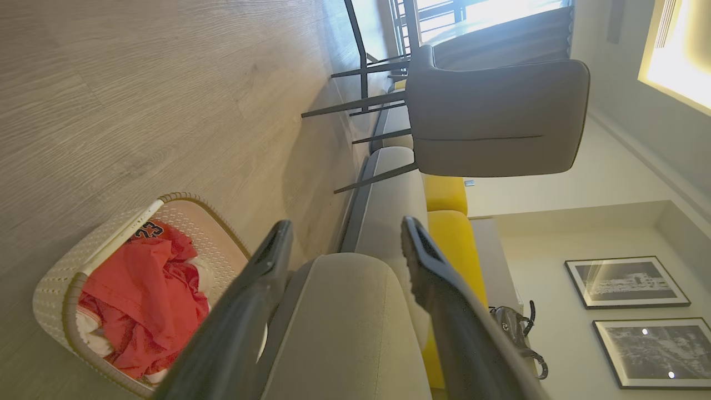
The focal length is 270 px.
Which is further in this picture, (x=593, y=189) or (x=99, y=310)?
(x=593, y=189)

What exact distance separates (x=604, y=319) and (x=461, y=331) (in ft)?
9.204

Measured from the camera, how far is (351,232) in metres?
1.264

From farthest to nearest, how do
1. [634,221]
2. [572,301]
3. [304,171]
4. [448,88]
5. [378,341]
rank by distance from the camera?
[634,221], [572,301], [304,171], [448,88], [378,341]

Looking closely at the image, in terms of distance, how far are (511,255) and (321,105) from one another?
2.348 metres

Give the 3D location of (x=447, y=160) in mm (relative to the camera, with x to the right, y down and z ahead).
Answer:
(370, -116, 1070)

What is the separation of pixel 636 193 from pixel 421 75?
2.697 meters

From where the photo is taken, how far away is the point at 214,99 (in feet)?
2.172

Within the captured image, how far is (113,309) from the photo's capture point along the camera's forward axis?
343 mm

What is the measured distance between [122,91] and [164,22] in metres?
0.204

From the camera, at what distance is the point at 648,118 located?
8.539 feet

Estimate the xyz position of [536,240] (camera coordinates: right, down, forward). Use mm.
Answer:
(1787, 501, 2606)

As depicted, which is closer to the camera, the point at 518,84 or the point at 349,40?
the point at 518,84

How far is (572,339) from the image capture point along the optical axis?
1905mm

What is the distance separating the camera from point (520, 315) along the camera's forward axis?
1.832 m

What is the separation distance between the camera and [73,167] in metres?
0.376

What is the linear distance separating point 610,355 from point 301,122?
2530mm

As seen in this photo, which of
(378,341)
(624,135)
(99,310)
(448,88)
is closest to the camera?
(99,310)

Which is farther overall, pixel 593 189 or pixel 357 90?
pixel 593 189

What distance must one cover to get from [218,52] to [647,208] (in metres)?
3.364

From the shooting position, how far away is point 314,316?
0.638m

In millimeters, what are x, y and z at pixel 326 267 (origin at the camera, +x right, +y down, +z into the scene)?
(-78, 218, 758)

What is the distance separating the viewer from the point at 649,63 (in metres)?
2.335
